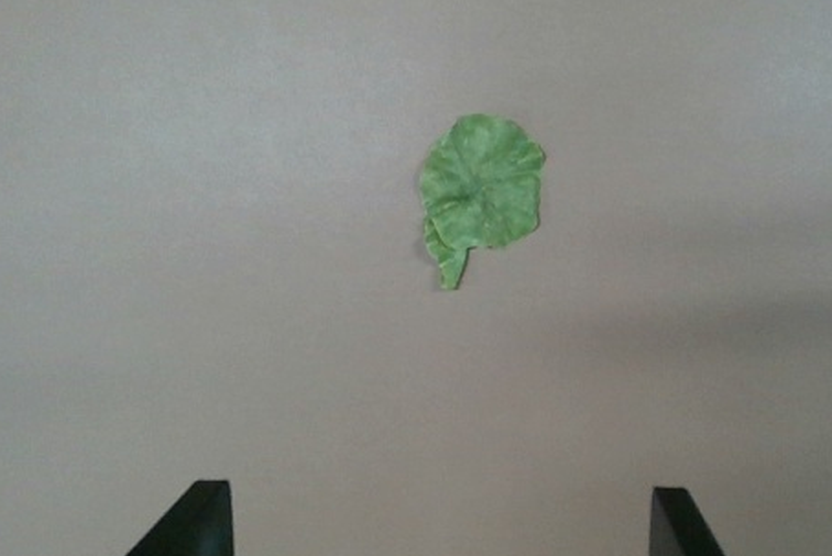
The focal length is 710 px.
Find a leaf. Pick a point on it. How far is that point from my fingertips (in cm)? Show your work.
Where the fingertips would meet: pixel (443, 522), depth ≈ 16.4 cm
Leaf: pixel (484, 167), depth ≈ 60.4 cm
Ahead = object depth - fingertip depth = 60.4 - 16.4 = 44.0 cm
Right of the fingertips ≈ 0.8 cm
Down from the fingertips ≈ -13.5 cm
Straight-line distance = √(ahead² + right² + down²) = √(44.0² + 0.8² + (-13.5)²) = 46.0 cm
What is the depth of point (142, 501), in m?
0.652
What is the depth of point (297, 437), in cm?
64.1
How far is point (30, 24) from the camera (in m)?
0.599
